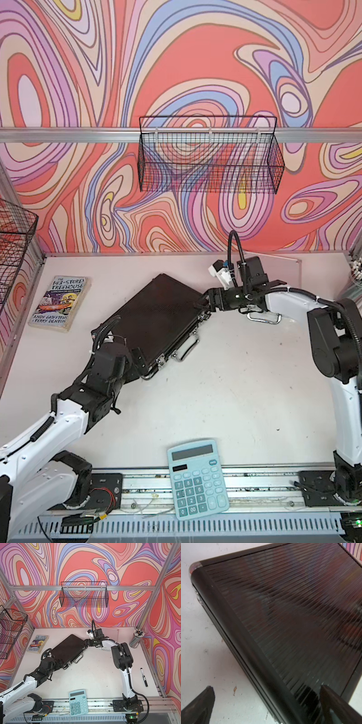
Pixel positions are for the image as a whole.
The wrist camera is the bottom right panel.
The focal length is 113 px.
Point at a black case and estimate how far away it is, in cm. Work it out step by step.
Position in the image: (295, 618)
Edge pixels: (261, 546), (354, 691)
Apparent size = √((354 − 261)² + (691 − 546)²) = 172 px
Actual size ≈ 20.1 cm
Distance from the camera = focal length × actual size / apparent size = 113 × 20.1 / 172 = 13.2 cm
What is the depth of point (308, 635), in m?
0.125
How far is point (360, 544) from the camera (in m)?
0.415
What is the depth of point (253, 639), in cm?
10.4
